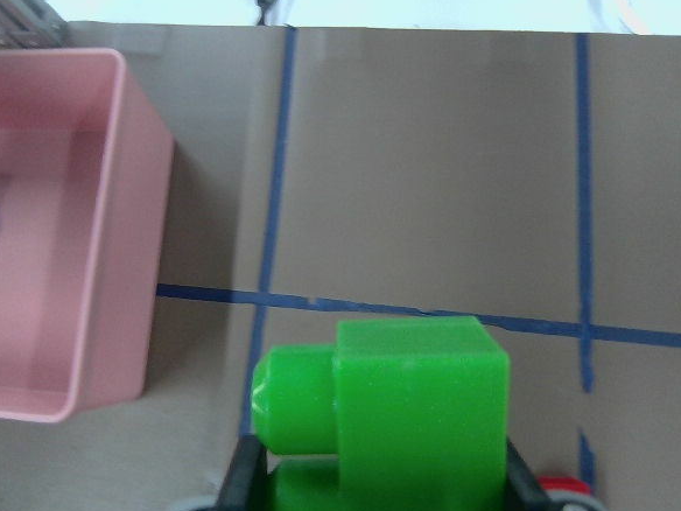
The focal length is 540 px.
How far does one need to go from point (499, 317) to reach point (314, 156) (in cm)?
19.0

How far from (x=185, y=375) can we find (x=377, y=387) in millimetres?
317

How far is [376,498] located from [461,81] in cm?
37.8

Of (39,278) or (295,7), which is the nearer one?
(39,278)

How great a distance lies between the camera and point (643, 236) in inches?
15.51

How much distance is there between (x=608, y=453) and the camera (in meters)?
0.36

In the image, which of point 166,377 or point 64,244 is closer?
point 166,377

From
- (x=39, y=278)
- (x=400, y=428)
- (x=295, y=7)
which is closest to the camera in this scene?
(x=400, y=428)

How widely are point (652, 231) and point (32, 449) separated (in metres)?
0.49

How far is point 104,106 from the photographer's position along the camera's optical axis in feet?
1.41

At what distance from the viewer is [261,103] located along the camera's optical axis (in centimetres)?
45.6

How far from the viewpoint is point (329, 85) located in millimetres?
452

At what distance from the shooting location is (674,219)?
1.292 feet

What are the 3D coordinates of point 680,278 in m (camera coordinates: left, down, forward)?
(-0.239, 0.016, 0.384)

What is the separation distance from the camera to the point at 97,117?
44.6 centimetres

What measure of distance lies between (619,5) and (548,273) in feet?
0.85

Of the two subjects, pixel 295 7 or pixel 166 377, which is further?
pixel 295 7

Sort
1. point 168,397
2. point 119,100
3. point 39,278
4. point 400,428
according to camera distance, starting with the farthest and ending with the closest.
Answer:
point 39,278 > point 168,397 > point 119,100 > point 400,428

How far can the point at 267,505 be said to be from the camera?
0.446ft

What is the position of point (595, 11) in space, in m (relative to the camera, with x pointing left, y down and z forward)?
(-0.221, -0.212, 0.476)

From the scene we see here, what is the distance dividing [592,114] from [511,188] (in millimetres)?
85

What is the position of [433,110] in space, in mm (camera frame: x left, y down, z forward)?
(-74, -116, 436)

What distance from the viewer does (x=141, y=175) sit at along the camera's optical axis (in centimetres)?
39.3
